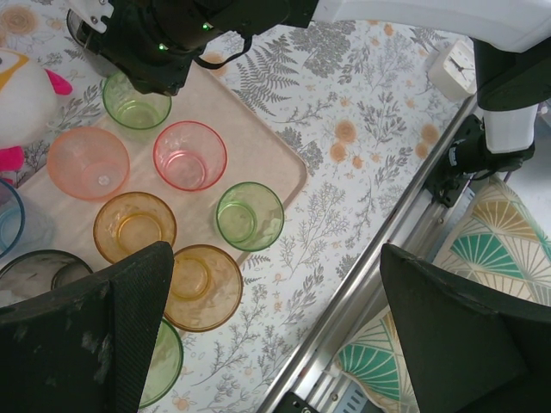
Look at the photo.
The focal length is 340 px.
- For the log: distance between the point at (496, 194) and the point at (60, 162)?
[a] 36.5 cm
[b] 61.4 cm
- [b] 61.4 cm
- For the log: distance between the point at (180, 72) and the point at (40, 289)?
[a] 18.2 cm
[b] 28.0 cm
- [b] 28.0 cm
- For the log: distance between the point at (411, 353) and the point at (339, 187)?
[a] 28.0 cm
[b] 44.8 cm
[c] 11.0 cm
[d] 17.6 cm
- [b] 44.8 cm
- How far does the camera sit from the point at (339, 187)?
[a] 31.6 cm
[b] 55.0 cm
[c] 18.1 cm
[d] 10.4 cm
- [b] 55.0 cm
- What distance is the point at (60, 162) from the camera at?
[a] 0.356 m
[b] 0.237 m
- [a] 0.356 m
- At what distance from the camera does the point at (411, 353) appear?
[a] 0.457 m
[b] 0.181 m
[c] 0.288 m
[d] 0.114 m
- [d] 0.114 m
